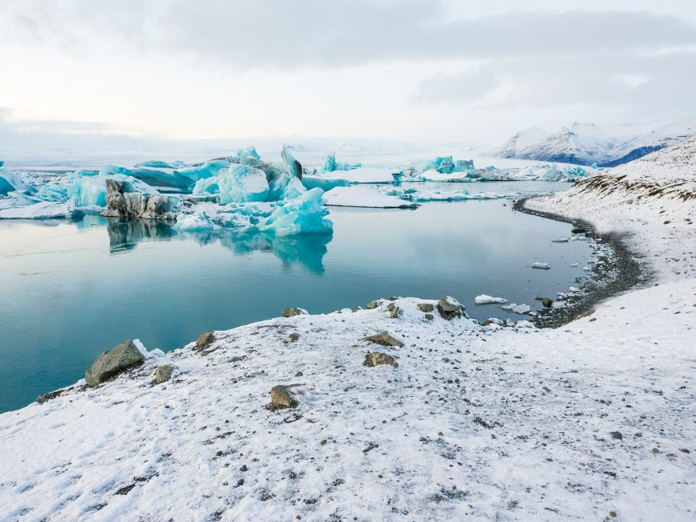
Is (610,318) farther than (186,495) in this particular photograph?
Yes

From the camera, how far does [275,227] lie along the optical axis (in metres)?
31.3

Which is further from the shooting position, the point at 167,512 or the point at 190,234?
the point at 190,234

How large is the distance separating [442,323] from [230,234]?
976 inches

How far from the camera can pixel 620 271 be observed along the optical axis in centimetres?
1782

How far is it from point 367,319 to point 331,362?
8.41ft

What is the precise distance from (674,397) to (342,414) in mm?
4330

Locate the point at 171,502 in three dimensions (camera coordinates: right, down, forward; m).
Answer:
(-1.78, 2.43, 4.05)

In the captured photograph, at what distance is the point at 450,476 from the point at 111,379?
6727 mm

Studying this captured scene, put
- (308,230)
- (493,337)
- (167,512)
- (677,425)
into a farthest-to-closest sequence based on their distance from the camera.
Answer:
1. (308,230)
2. (493,337)
3. (677,425)
4. (167,512)

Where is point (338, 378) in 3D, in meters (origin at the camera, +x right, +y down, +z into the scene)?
(-0.16, 1.92, 6.60)

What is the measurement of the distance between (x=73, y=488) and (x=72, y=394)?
359 centimetres

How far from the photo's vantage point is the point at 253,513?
12.4ft

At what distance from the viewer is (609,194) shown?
3672cm

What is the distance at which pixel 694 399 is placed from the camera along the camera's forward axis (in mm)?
5251

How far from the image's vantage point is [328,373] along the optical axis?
6834 millimetres

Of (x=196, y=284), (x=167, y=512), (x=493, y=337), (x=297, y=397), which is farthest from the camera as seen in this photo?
(x=196, y=284)

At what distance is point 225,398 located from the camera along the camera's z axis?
618 centimetres

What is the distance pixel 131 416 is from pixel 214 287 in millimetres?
12489

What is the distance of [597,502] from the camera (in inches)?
143

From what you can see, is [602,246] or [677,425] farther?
[602,246]

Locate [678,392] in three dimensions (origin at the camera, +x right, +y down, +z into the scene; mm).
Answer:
(4381, 1749, 5501)

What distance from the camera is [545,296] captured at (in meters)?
15.6
